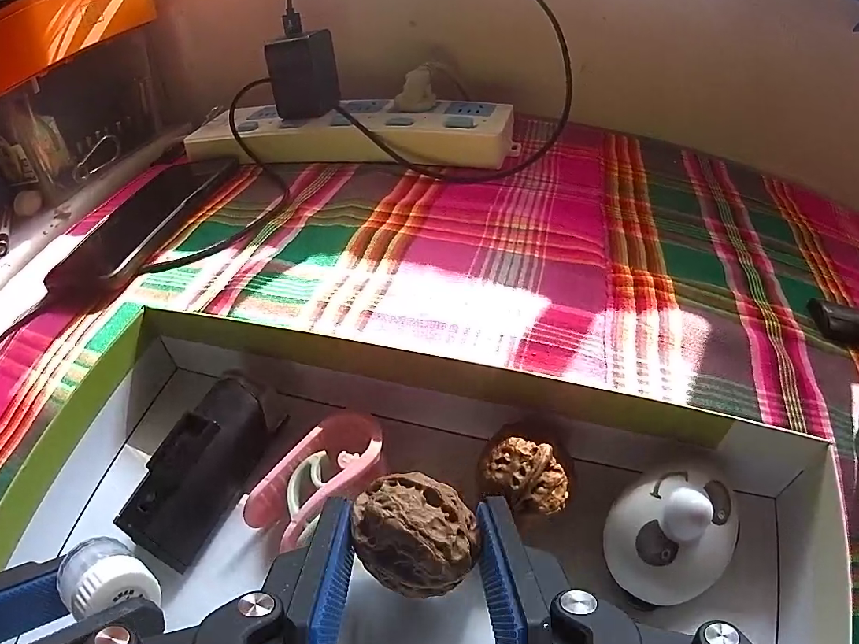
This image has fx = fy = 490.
Seen from the camera, of the power strip seen at (468, 134) and the large dark brown wrinkled walnut seen at (415, 535) the further one is the power strip.
The real width of the large dark brown wrinkled walnut seen at (415, 535) is roughly 3.1 cm.
The picture puts the dark phone seen at (144, 223) at a depth of 26.0 cm.
